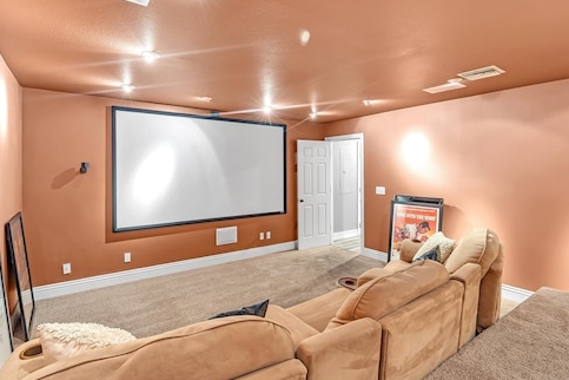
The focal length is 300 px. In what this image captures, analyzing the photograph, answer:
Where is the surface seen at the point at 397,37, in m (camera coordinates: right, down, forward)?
(0.81, -1.10, 2.13)

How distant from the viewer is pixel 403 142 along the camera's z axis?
482 cm

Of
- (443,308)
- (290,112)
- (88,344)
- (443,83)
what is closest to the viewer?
(88,344)

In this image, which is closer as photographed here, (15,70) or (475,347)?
(475,347)

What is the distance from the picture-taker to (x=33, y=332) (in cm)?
291

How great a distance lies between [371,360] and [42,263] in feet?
12.6

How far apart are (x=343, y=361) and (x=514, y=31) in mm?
2328

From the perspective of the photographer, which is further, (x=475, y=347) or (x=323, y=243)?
(x=323, y=243)

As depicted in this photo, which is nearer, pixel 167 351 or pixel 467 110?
pixel 167 351

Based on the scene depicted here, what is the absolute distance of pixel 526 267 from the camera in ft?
12.0

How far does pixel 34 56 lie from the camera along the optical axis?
7.43 feet

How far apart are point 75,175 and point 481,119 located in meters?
5.16

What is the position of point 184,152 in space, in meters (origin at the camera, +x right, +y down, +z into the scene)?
(-1.51, -0.57, 4.41)

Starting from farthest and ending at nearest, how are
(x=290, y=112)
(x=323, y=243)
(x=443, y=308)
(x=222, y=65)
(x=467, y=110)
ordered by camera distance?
(x=323, y=243)
(x=290, y=112)
(x=467, y=110)
(x=222, y=65)
(x=443, y=308)

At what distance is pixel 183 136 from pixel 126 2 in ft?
9.51

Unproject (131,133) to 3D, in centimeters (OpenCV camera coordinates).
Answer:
(-208, -77, 393)

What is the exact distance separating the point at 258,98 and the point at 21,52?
242 centimetres

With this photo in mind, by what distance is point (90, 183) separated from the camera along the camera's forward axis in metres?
3.70

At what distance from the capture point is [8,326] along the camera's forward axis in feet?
6.99

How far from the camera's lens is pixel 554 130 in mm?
3353

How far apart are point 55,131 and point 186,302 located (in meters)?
2.55

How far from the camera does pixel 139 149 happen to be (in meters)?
4.01

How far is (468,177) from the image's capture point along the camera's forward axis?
4.09 meters
